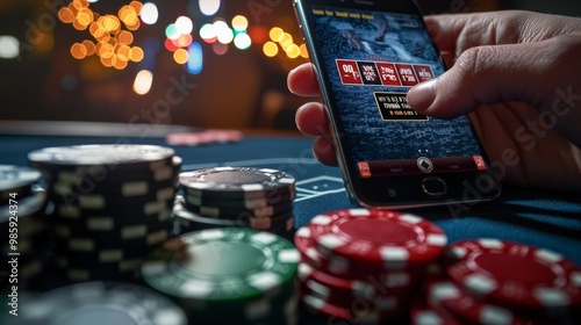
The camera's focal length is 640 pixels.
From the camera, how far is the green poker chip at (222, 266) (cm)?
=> 16.0
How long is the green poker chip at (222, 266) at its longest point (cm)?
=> 3.9
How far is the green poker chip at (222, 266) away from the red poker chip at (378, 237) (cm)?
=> 4.3
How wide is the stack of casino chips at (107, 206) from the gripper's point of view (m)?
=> 0.042
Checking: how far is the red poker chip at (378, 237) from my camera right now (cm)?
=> 17.2
